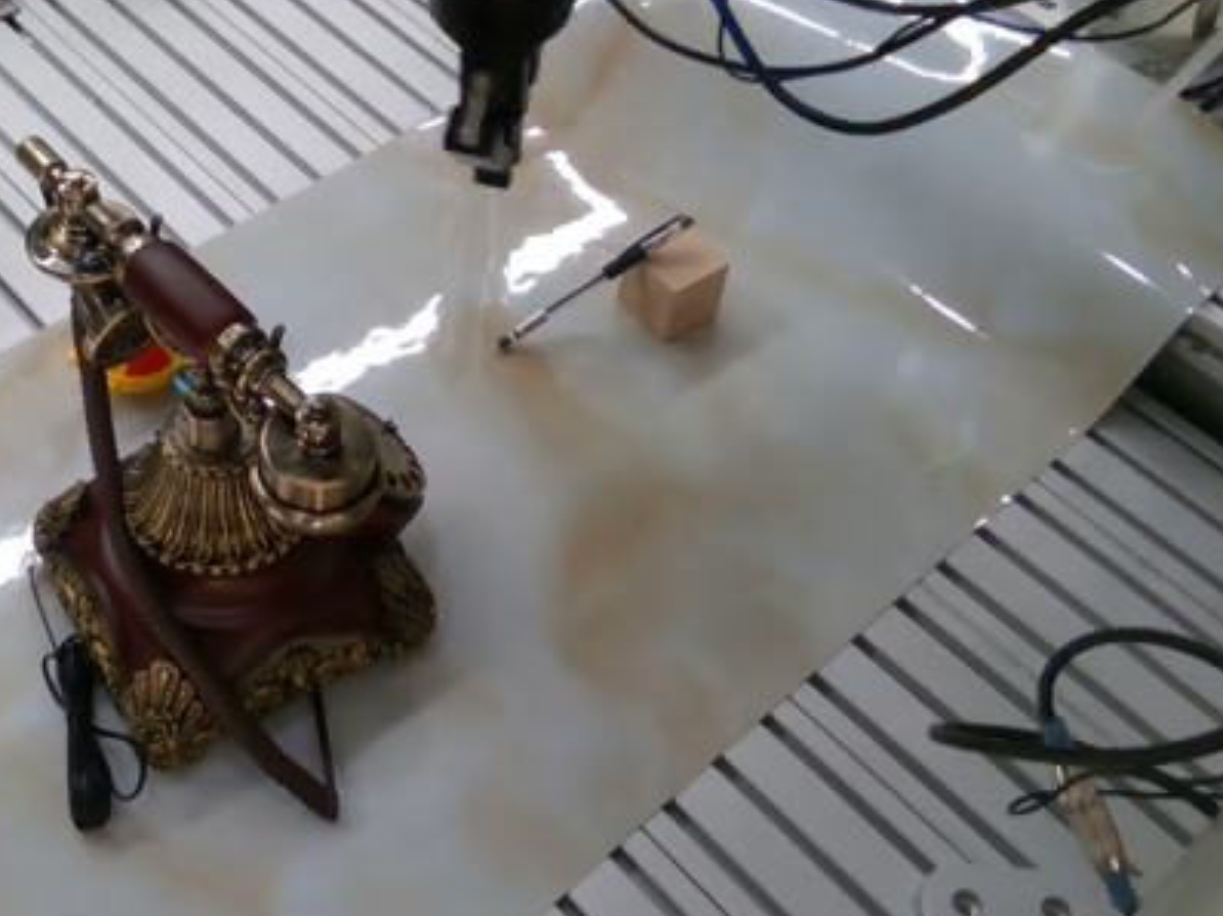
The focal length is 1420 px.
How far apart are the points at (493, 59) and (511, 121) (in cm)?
6.1
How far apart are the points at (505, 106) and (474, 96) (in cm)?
4.5
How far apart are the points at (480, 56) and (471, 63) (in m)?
0.009
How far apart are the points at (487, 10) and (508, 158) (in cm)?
12.7
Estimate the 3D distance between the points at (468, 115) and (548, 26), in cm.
5.7
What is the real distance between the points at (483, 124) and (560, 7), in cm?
6.6
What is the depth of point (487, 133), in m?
0.701
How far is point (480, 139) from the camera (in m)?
0.705
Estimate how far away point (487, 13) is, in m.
0.667
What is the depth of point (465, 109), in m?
0.704
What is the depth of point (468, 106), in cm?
70.4
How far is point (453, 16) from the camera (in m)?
0.680
